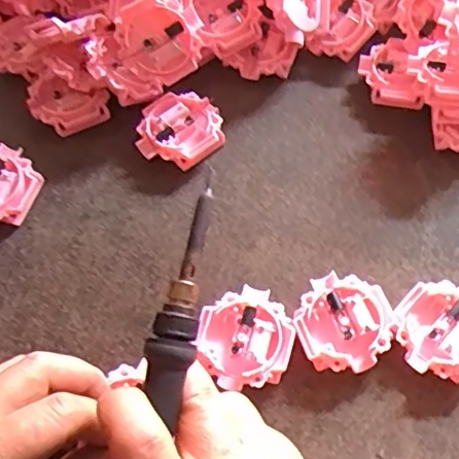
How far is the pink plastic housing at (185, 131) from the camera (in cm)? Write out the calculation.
Edges: (134, 143), (225, 142)
True size ≈ 5.9 cm
Size in the image = √((225 − 134)² + (143 − 142)²) = 91 px
Focal length ≈ 580 px
Distance = focal length × true size / size in the image = 580 × 5.9 / 91 = 37.6 cm
